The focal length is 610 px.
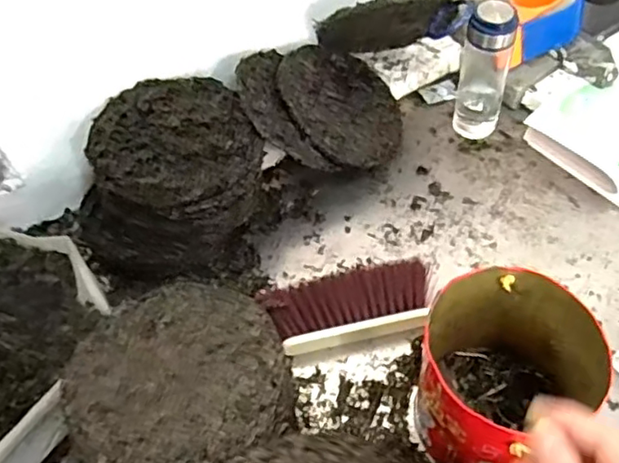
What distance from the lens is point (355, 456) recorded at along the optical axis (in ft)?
1.198

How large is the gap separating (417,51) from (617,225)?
1.385 ft

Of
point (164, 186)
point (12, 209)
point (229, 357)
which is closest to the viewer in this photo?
point (229, 357)

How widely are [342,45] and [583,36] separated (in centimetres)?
38.4

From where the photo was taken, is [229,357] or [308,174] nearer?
[229,357]

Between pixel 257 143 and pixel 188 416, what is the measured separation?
0.370 metres

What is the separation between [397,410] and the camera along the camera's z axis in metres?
0.683

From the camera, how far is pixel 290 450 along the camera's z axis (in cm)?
33.5

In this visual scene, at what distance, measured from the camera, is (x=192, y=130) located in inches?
30.64

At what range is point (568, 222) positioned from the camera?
81.8 cm

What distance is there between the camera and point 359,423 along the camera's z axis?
67.6 centimetres

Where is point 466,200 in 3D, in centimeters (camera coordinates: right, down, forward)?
(22.6, -4.5, 85.5)

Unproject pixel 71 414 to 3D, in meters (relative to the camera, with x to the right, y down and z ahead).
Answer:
(-0.206, 0.159, 0.533)

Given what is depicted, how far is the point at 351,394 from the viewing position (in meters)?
0.698

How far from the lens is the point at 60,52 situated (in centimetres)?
78.1

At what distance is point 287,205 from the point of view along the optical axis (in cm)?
87.2

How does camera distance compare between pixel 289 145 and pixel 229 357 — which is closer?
pixel 229 357

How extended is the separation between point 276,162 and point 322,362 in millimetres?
325

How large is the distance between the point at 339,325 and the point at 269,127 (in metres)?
0.272

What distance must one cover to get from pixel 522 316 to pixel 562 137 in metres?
0.371

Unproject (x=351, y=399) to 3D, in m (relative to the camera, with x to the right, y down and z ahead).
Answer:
(0.049, 0.197, 0.695)

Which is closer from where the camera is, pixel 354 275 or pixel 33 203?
pixel 354 275

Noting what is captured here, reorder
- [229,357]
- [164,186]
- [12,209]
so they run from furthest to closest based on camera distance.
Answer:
[12,209] > [164,186] > [229,357]
